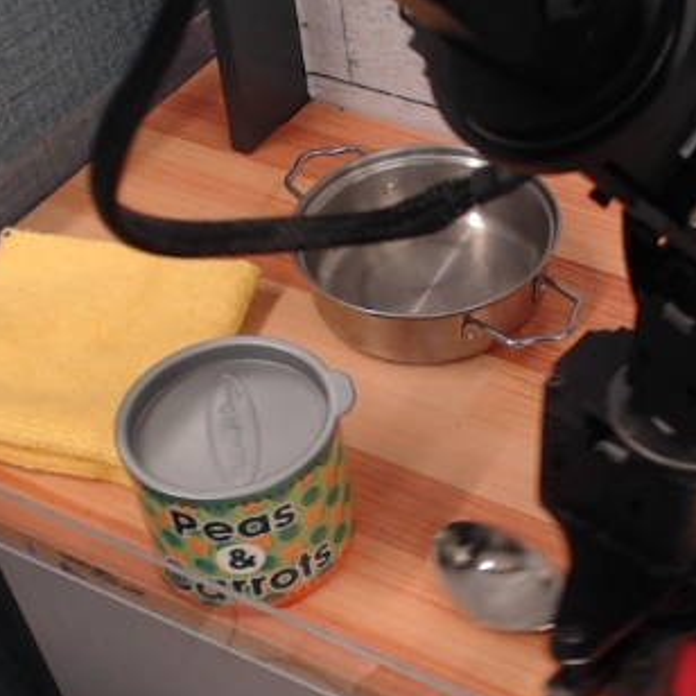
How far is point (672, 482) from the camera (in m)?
0.33
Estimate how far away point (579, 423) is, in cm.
33.7
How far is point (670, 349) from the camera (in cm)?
30.9
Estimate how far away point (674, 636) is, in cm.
35.4
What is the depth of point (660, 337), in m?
0.31
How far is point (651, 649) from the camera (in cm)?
35.0
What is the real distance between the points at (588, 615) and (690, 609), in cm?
7.0
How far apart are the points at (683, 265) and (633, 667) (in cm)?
11.2
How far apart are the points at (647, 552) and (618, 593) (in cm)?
1.4
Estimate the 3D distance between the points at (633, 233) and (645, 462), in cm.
5.8
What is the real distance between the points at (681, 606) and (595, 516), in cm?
6.2
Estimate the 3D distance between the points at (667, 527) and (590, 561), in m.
0.02
